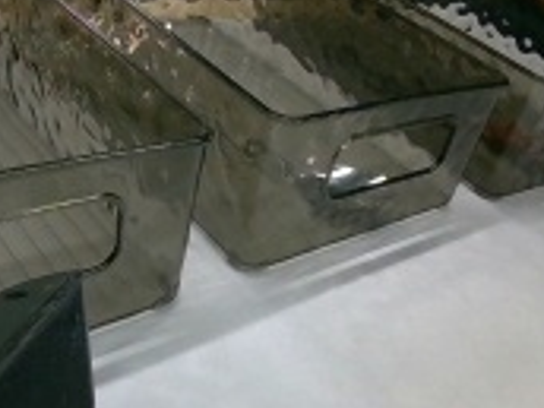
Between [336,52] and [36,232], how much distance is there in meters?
0.235

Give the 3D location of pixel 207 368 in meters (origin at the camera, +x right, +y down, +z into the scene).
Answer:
(-0.024, 0.061, 0.249)

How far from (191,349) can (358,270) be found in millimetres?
97

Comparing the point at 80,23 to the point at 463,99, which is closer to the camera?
the point at 80,23

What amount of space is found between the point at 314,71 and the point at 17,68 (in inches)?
7.59

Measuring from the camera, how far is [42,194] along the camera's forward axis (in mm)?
200

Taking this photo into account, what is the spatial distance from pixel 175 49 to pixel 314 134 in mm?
73

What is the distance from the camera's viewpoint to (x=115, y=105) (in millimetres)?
280

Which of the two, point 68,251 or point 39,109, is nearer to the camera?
point 68,251

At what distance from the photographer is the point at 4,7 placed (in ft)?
1.129

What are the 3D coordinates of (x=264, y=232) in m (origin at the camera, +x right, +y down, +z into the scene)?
(-0.003, 0.012, 0.287)

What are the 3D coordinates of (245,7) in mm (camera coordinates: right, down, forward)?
(-19, -142, 515)

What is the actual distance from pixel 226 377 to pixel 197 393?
0.044 ft

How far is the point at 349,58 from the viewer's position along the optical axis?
0.433 m

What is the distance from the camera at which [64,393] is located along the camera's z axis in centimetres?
8.7

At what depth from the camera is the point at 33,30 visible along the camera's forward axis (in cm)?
32.3

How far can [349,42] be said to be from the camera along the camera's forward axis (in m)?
0.430

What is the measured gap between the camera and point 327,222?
31.1 centimetres

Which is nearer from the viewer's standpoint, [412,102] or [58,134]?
[412,102]

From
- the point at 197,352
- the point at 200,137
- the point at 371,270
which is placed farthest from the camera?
the point at 371,270

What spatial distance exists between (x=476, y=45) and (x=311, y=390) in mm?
228

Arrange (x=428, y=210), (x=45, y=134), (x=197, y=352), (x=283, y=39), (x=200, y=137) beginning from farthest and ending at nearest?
(x=283, y=39) → (x=428, y=210) → (x=45, y=134) → (x=197, y=352) → (x=200, y=137)

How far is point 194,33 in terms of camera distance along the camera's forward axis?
50.6 cm
